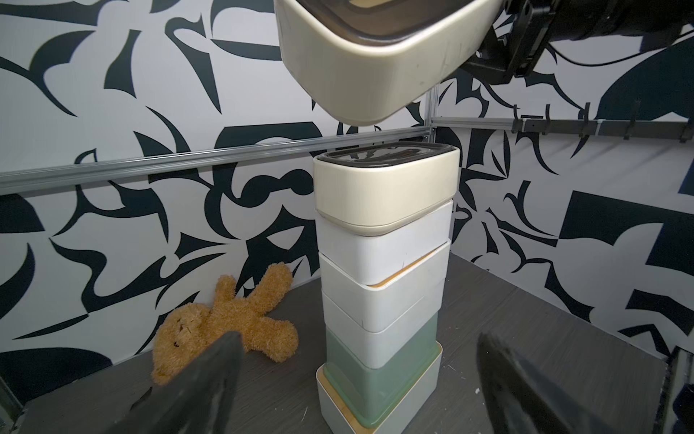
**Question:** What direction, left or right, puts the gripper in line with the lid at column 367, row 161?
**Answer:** Right

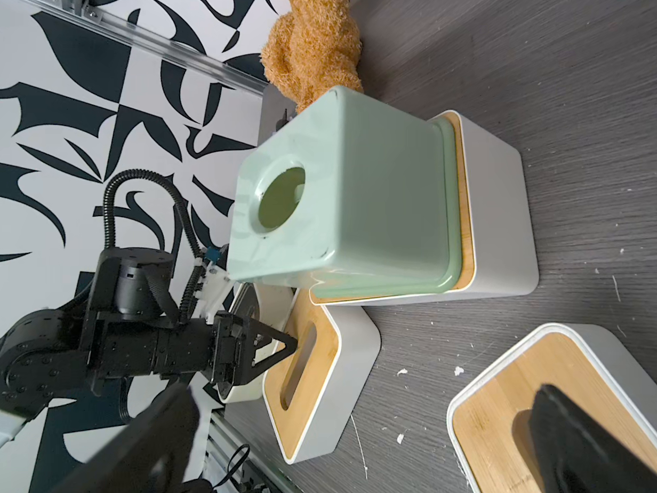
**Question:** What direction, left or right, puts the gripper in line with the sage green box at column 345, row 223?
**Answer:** Left

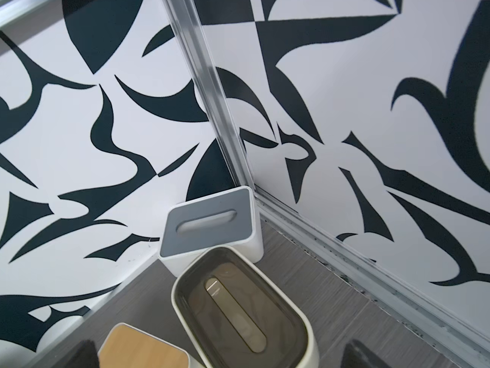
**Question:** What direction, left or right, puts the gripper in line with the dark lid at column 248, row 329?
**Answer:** Right

